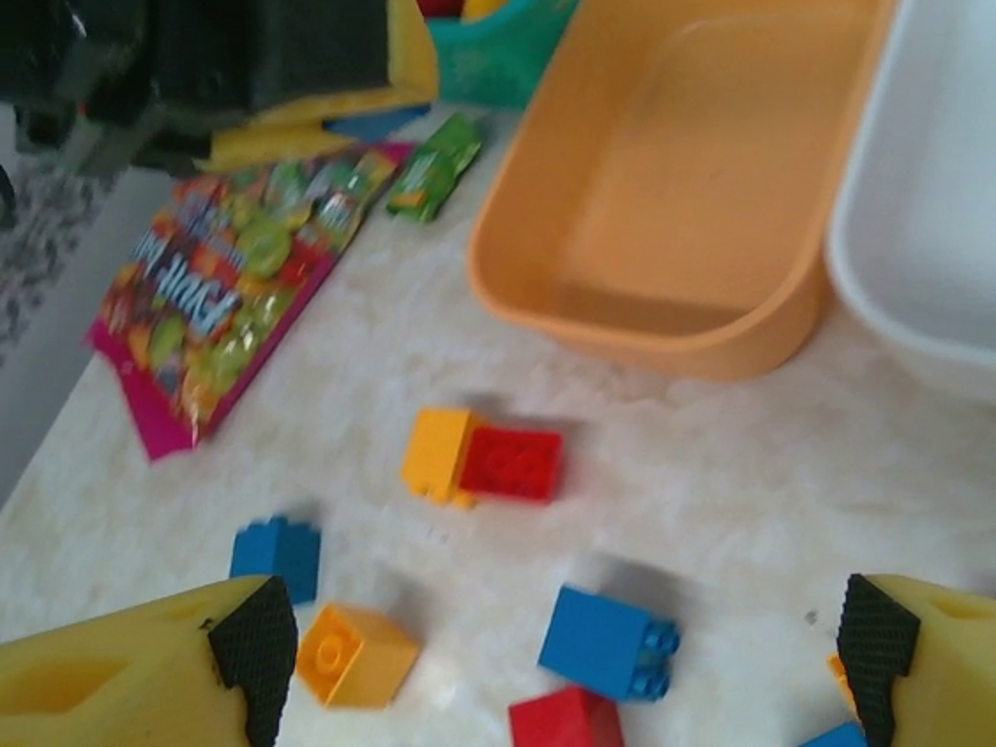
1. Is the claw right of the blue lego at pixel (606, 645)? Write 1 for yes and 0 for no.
0
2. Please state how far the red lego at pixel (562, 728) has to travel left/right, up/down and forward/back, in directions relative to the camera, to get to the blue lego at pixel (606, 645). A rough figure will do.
right by 2 cm, up by 3 cm, forward by 0 cm
